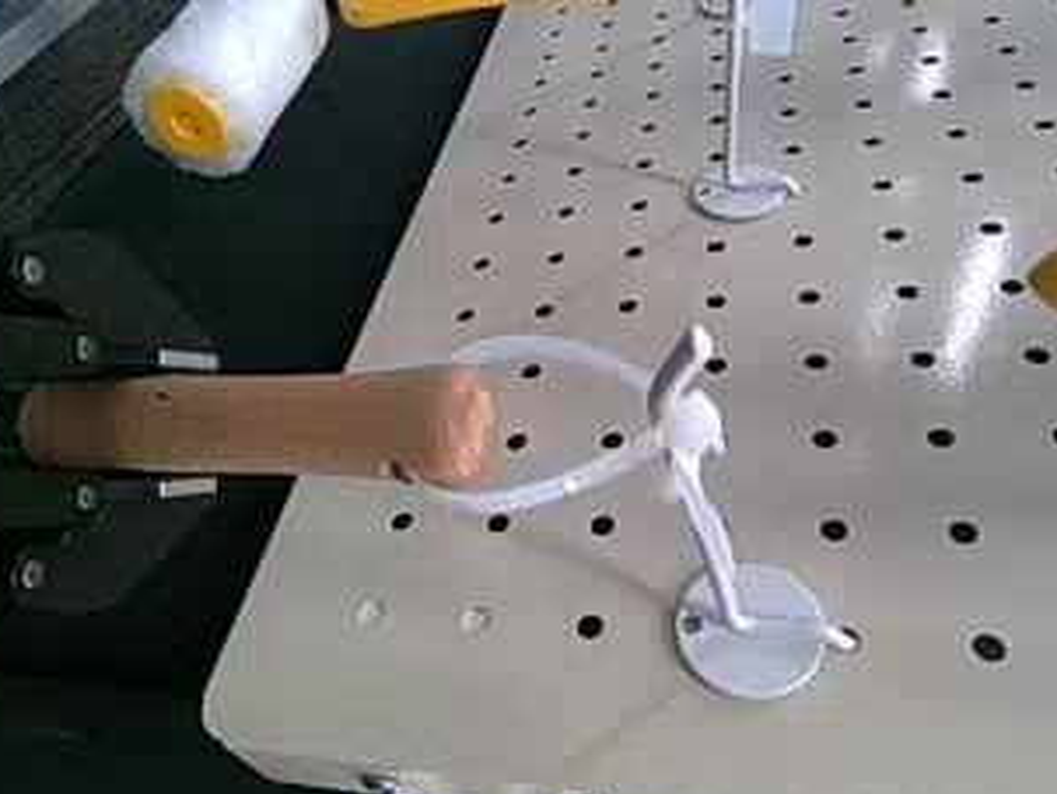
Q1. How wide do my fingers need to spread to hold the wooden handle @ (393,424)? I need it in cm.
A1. 1.4 cm

